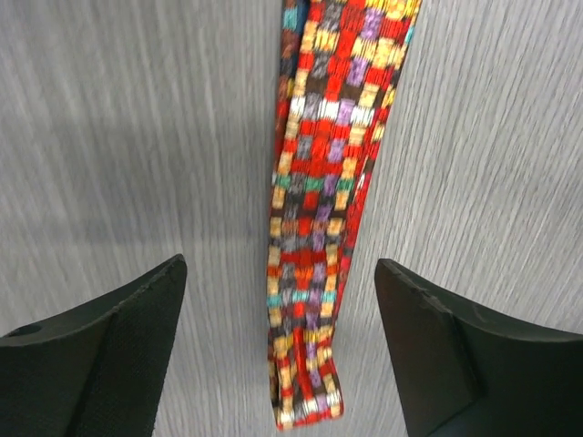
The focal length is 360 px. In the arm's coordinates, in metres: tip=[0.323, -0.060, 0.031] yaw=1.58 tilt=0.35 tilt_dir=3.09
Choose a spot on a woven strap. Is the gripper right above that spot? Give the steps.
Woven strap: at (342, 45)
Going straight down, the gripper lands at: (284, 256)
Gap right in the image ≈ 0.020 m
Gap up in the image ≈ 0.082 m
Image right, in the arm's axes = (cos(yaw), sin(yaw)) = (cos(1.58), sin(1.58)) = (-0.009, 1.000)
Image up, in the arm's axes = (-sin(yaw), cos(yaw)) = (-1.000, -0.009)
Move = gap right · image right + gap up · image up = 0.020 · (-0.009, 1.000) + 0.082 · (-1.000, -0.009) = (-0.082, 0.019) m
Target = tip + move = (0.323, -0.060) + (-0.082, 0.019) = (0.241, -0.041) m
Length of the move = √((-0.082)² + 0.019²) = 0.084 m
Lined up (within 0.02 m)? 0.084 ≥ 0.02, so no
